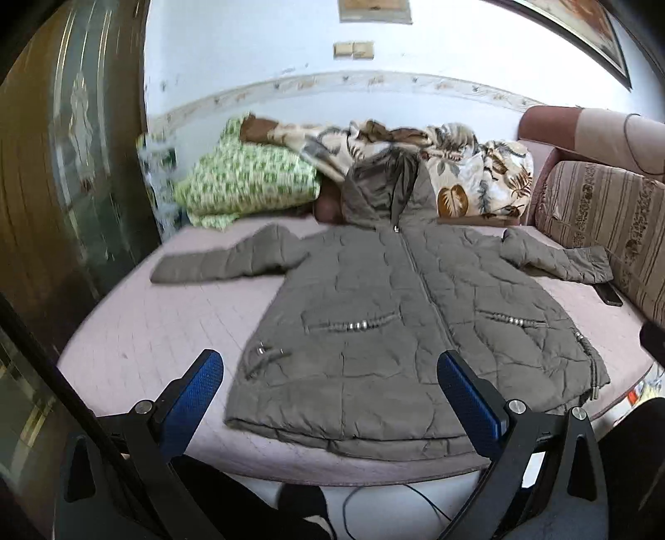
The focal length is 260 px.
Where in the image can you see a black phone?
(609,295)

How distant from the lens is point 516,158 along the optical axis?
0.745 metres

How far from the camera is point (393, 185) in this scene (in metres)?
0.728

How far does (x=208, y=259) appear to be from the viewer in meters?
0.582

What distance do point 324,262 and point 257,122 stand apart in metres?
0.717

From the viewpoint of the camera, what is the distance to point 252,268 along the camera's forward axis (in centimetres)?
52.1

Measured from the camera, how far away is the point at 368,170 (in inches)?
27.00

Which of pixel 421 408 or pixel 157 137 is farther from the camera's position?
pixel 157 137

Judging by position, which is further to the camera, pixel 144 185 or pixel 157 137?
pixel 144 185

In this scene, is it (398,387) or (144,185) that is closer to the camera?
(398,387)

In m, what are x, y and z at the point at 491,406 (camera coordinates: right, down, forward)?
(0.053, 0.043, 0.065)

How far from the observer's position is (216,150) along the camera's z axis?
0.841m

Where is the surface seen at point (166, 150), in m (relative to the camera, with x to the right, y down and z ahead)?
(-0.742, -0.570, 0.877)

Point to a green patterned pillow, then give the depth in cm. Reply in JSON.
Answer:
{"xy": [245, 183], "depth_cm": 75.2}

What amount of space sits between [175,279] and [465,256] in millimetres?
667

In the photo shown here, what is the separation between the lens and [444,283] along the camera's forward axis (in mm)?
425

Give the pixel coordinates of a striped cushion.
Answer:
(603,224)

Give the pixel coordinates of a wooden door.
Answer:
[62, 166]

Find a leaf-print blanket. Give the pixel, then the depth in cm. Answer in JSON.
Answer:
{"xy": [449, 158], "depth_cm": 81.3}

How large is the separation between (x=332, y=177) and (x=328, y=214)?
0.136 metres

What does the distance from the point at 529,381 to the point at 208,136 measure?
1399 mm

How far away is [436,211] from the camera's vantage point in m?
0.696

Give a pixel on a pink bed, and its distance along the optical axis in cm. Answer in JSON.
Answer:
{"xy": [137, 341], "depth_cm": 34.8}
